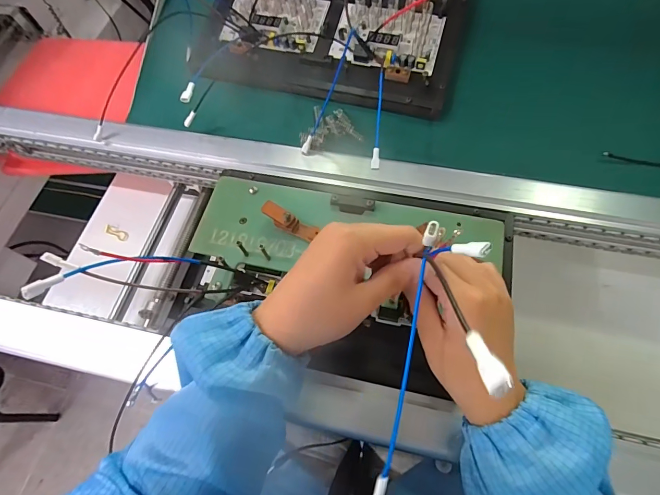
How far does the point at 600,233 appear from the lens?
1.318 ft

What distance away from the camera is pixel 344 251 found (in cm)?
23.2

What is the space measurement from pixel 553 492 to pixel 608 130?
0.420 meters

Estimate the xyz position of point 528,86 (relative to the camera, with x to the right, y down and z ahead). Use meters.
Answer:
(0.263, -0.214, 0.483)

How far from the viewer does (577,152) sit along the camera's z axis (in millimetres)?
459

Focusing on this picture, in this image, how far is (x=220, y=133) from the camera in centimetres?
49.1

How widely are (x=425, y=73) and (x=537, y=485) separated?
421 mm

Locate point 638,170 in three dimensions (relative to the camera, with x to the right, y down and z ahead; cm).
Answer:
(37.0, -9.3, 43.4)

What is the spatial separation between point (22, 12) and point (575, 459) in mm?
1098

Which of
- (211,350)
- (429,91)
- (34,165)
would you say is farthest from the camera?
(34,165)

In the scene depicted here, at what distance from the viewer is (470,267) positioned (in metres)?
0.272

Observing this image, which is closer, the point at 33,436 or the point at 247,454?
the point at 247,454

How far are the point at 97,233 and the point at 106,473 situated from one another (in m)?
0.388

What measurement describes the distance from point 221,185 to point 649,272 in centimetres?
52.6

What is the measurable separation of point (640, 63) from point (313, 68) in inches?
16.09

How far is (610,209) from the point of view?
43.8cm

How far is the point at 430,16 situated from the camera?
0.463m

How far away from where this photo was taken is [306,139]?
452 millimetres

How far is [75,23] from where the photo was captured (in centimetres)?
79.3

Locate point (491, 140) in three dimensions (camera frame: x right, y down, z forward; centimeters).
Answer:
(22.0, -14.5, 49.7)

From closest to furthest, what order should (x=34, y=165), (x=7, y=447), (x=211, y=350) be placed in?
(x=211, y=350) → (x=34, y=165) → (x=7, y=447)

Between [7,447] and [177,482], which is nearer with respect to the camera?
[177,482]
